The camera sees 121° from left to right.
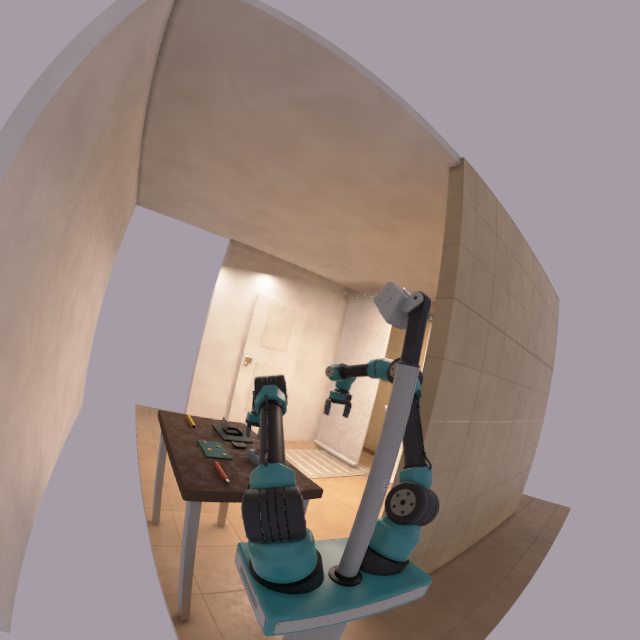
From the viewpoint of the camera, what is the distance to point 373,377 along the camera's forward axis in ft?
3.816

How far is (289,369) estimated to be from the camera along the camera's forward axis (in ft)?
14.327

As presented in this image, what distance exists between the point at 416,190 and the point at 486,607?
2.879m

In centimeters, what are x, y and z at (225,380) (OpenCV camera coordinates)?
(-127.7, 81.8, 390.7)

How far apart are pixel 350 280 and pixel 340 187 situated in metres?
2.518

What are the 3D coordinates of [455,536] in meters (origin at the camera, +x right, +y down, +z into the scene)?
(0.989, 1.580, 1.661)

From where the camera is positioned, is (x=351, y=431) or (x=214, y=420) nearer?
(x=214, y=420)

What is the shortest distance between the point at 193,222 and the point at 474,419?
12.164 ft

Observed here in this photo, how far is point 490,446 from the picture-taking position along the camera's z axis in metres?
1.793

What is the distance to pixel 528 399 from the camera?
226.8cm

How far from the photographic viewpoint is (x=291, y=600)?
17.97 inches

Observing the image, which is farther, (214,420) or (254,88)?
(214,420)

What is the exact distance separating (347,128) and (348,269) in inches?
104.73

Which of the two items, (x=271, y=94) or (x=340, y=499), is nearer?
(x=271, y=94)

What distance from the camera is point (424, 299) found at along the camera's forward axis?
0.647 m

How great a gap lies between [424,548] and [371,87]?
2.576 meters

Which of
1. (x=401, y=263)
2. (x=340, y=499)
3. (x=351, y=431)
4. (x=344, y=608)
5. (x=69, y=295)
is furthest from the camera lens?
(x=351, y=431)

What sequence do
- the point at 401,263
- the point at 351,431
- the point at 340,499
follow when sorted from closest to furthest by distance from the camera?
1. the point at 340,499
2. the point at 401,263
3. the point at 351,431

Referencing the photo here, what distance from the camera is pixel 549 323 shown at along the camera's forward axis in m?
2.630

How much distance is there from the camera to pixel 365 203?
2.299 metres

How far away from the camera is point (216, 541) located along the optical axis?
154.3cm

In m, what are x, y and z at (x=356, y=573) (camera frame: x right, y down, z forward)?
(0.091, 0.633, 0.567)

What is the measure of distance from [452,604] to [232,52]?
331.5 centimetres
